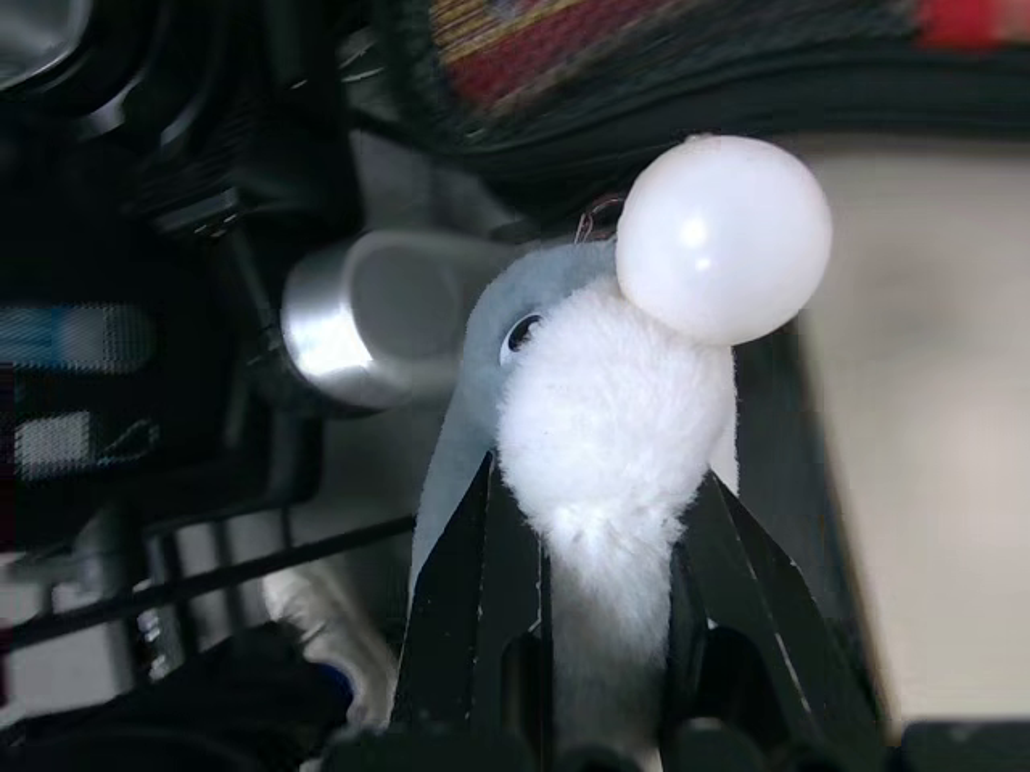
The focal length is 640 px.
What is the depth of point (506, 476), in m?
0.07
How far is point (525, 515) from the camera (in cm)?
6.9
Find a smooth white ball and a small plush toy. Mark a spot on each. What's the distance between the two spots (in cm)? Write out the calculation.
Smooth white ball: at (725, 238), depth ≈ 6.2 cm
Small plush toy: at (604, 435), depth ≈ 6.7 cm
Difference in the image plane ≈ 2.3 cm
Depth difference = 6.7 - 6.2 = 0.5 cm
Straight-line distance = sqrt(difference in the image plane^2 + depth difference^2) = sqrt(2.3^2 + 0.5^2) = 2.4 cm
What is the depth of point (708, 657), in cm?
6.2
